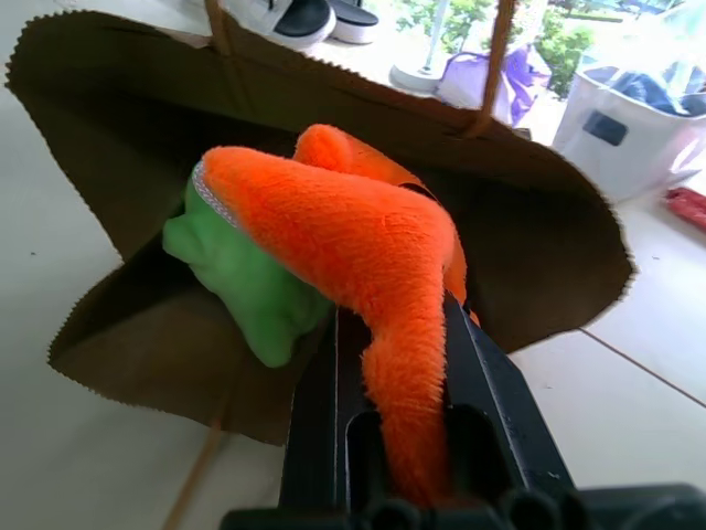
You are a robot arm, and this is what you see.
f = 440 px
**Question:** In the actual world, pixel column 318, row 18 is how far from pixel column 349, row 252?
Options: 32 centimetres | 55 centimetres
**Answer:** 55 centimetres

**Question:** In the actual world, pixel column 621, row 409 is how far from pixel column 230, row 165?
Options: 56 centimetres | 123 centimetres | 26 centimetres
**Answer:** 26 centimetres

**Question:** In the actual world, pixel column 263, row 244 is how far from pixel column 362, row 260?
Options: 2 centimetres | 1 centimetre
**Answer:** 2 centimetres

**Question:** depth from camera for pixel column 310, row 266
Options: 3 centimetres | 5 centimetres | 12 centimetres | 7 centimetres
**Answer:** 7 centimetres

